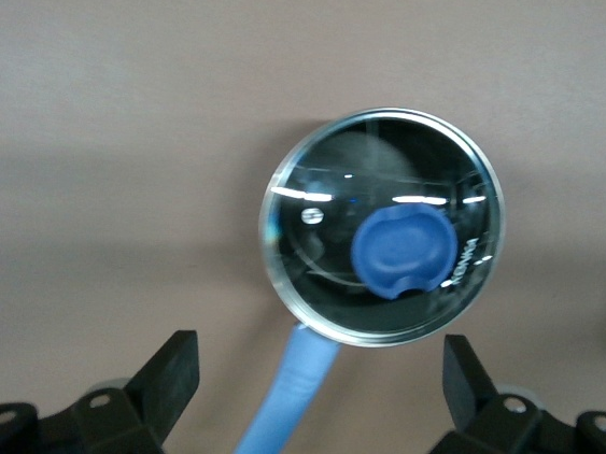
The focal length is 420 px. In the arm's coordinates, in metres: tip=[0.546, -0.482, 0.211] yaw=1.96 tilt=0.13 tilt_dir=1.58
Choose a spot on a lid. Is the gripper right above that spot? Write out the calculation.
Lid: pixel (324, 240)
Where the gripper would land: (310, 262)
Error right in the image ≈ 0.010 m
Error up in the image ≈ 0.014 m
Image right, in the arm's axes = (cos(yaw), sin(yaw)) = (cos(1.96), sin(1.96)) = (-0.379, 0.925)
Image up, in the arm's axes = (-sin(yaw), cos(yaw)) = (-0.925, -0.379)
Move = error right · image right + error up · image up = 0.010 · (-0.379, 0.925) + 0.014 · (-0.925, -0.379) = (-0.017, 0.004) m
Goal = tip + move = (0.546, -0.482) + (-0.017, 0.004) = (0.529, -0.478) m
Length of the move = √((-0.017)² + 0.004²) = 0.017 m
Lined up (within 0.02 m)? 0.017 < 0.02, so yes
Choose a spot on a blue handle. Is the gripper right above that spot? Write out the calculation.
Blue handle: pixel (285, 395)
Where the gripper would land: (310, 262)
Error right in the image ≈ -0.022 m
Error up in the image ≈ -0.095 m
Image right, in the arm's axes = (cos(yaw), sin(yaw)) = (cos(1.96), sin(1.96)) = (-0.379, 0.925)
Image up, in the arm's axes = (-sin(yaw), cos(yaw)) = (-0.925, -0.379)
Move = error right · image right + error up · image up = -0.022 · (-0.379, 0.925) + (-0.095) · (-0.925, -0.379) = (0.096, 0.016) m
Goal = tip + move = (0.546, -0.482) + (0.096, 0.016) = (0.642, -0.466) m
Length of the move = √(0.096² + 0.016²) = 0.097 m
Lined up (within 0.02 m)? 0.097 ≥ 0.02, so no
